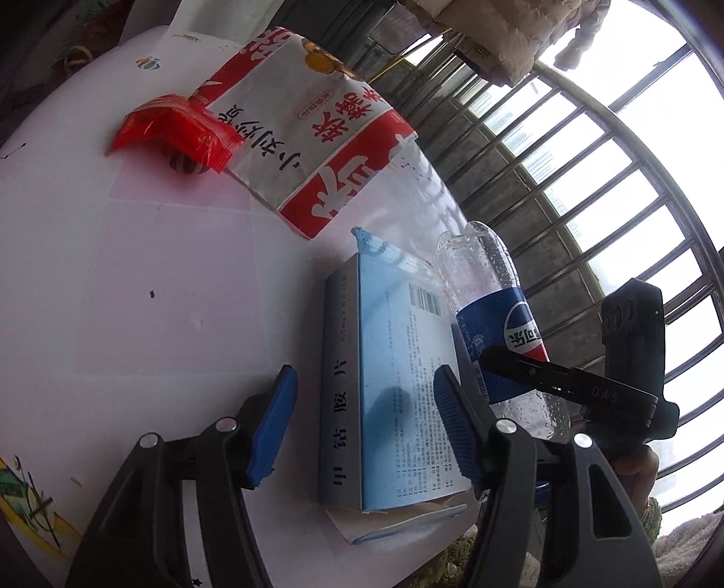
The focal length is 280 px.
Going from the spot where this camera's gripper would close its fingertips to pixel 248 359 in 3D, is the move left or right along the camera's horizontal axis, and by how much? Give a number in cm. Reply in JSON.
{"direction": "left", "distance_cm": 5.8}

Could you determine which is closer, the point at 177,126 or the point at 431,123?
the point at 177,126

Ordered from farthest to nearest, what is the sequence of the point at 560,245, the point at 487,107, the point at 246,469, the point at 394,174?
1. the point at 487,107
2. the point at 560,245
3. the point at 394,174
4. the point at 246,469

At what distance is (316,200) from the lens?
0.592ft

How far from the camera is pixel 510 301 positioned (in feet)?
0.676

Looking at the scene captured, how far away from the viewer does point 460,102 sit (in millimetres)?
1070

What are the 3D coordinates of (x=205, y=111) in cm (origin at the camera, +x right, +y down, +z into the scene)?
(-11.9, -14.8, 15.0)

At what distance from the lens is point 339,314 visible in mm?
157

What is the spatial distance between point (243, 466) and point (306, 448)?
0.234 feet

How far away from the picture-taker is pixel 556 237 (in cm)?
79.7

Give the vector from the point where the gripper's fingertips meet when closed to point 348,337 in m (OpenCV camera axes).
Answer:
(-0.007, -0.018, 0.014)

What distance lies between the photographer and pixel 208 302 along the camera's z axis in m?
0.133

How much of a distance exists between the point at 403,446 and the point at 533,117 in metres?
1.241

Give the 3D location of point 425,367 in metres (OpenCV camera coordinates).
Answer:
(0.036, 0.035, 0.152)

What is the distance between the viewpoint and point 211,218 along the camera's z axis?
0.155 m

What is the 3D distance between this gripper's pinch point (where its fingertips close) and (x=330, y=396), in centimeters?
2.3

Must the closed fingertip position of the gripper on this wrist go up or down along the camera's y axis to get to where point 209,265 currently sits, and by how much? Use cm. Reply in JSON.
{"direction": "up", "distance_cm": 5.8}

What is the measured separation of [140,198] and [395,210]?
0.246m

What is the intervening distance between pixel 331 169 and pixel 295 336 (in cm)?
11.4

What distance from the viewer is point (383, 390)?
0.131 m

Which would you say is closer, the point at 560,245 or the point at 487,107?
the point at 560,245

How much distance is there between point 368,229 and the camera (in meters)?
0.245

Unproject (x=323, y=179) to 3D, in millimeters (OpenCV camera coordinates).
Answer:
(-26, -86, 177)

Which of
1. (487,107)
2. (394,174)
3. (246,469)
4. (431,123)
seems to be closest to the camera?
(246,469)

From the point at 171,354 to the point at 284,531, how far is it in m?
0.101

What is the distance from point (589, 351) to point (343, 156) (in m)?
0.977

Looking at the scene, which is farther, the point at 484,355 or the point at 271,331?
the point at 484,355
